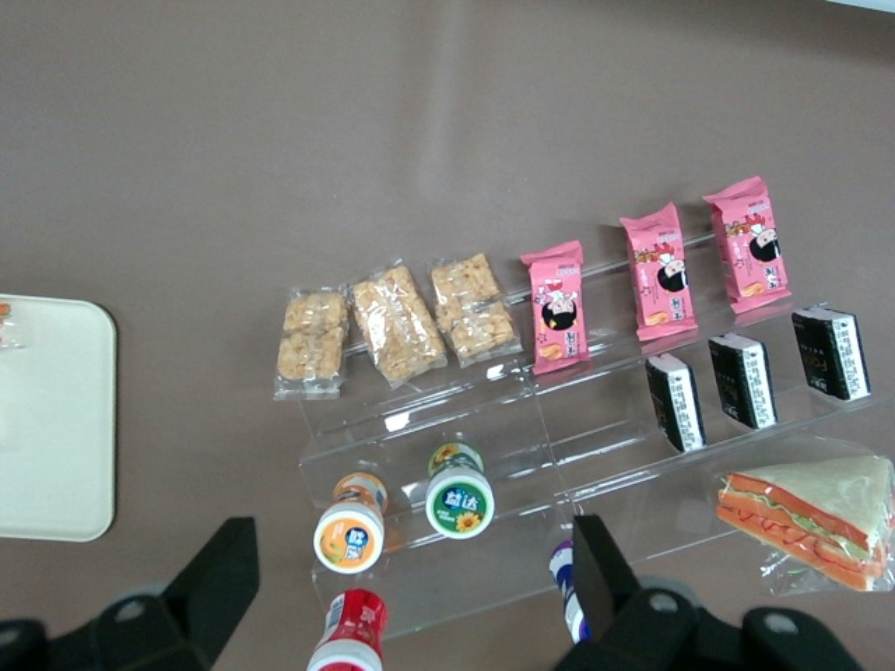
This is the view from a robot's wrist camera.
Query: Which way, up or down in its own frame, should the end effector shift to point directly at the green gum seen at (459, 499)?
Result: down
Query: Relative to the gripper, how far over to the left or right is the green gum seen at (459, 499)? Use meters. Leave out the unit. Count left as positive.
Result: -0.013
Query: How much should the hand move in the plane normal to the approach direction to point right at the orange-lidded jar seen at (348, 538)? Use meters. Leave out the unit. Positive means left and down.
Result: [+0.075, +0.142]
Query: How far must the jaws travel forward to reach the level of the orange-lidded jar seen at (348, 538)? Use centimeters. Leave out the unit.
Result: 25.7
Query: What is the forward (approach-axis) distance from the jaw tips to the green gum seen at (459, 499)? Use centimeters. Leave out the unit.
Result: 26.4
